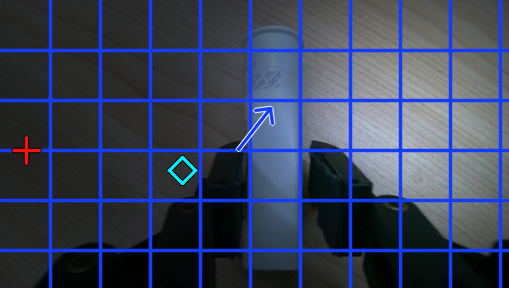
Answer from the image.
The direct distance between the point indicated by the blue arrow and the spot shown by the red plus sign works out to 109 millimetres.
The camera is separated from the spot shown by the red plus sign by 114 millimetres.
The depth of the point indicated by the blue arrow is 96 millimetres.
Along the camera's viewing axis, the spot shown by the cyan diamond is 113 millimetres out.
